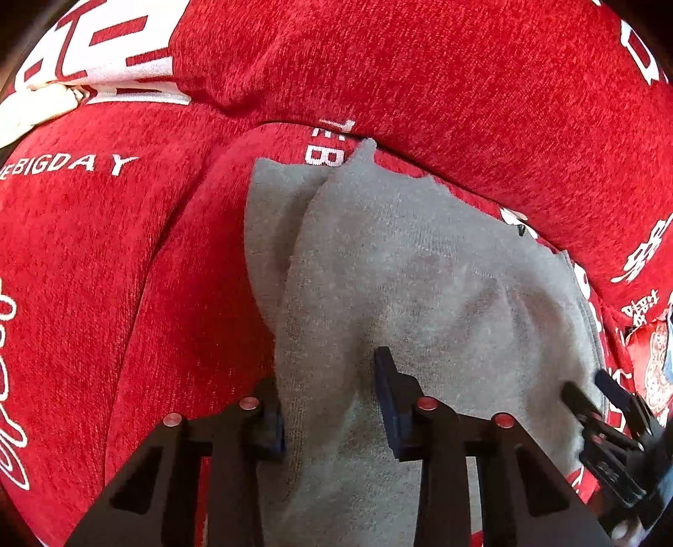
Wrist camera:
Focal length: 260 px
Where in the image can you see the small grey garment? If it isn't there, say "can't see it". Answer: (421,273)
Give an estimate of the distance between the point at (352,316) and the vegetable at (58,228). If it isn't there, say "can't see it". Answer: can't see it
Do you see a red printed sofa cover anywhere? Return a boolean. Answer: true
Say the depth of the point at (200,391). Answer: 11.6cm
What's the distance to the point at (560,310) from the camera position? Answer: 21.3cm
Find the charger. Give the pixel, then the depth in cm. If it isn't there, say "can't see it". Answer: can't see it
